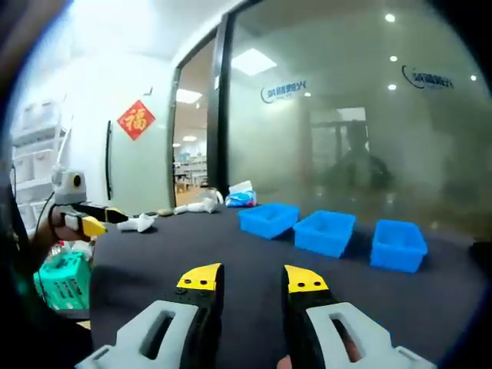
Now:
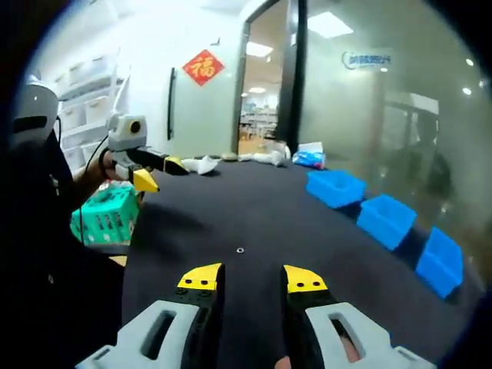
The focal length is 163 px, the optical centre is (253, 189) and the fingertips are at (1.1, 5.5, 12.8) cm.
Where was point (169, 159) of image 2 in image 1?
[110, 209]
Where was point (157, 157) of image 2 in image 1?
[98, 209]
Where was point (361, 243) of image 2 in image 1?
[305, 260]
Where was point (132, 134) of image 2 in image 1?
[75, 188]
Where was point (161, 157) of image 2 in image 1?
[102, 209]
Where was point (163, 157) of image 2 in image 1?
[104, 208]
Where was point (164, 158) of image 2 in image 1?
[104, 209]
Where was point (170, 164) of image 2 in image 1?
[111, 212]
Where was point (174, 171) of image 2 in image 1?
[115, 220]
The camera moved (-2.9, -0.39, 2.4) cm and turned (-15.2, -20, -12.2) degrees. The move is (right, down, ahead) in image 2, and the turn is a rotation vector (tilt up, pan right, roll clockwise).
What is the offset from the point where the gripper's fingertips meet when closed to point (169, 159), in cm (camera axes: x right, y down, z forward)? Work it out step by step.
Match in image 1: (110, 209)
Lens distortion: too large to triangulate
Depth ≈ 25.3 cm
Right of the camera ≈ -14.7 cm
Down from the camera ≈ -5.2 cm
Offset = (right, down, depth) - fingertips = (-14.7, -5.2, 25.3) - (1.1, 5.5, 12.8) = (-15.8, -10.7, 12.5) cm
Would closing now pinch that exact spot? no
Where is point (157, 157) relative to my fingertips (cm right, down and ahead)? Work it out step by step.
Match in image 1: (98, 209)
Lens distortion: too large to triangulate
Depth ≈ 25.4 cm
Right of the camera ≈ -17.5 cm
Down from the camera ≈ -5.7 cm
Offset = (right, down, depth) - fingertips = (-17.5, -5.7, 25.4) - (1.1, 5.5, 12.8) = (-18.6, -11.2, 12.6) cm
Would closing now pinch that exact spot? no
